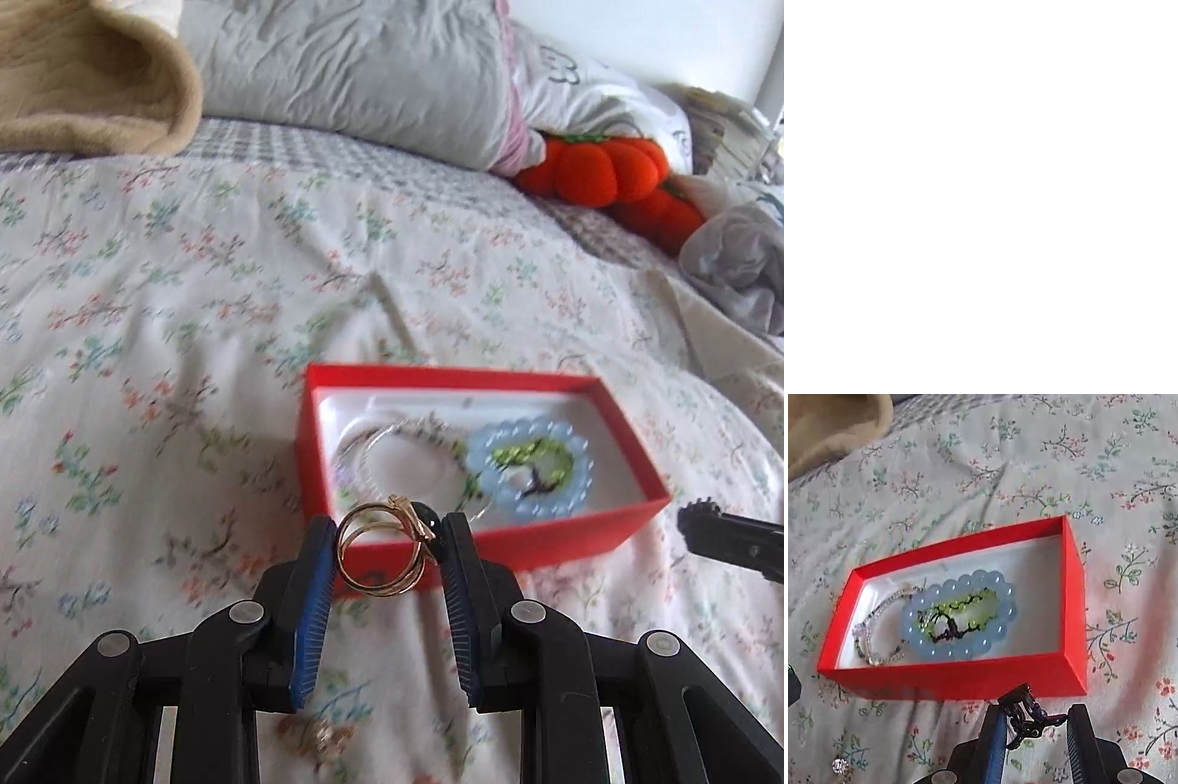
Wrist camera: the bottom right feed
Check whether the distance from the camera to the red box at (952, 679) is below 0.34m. Yes
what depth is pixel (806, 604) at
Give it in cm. 36.5cm
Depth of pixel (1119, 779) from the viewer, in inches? 2.6in
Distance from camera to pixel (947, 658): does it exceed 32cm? No
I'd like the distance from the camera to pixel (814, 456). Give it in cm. 60.3cm
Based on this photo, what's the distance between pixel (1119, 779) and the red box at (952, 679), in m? 0.124m
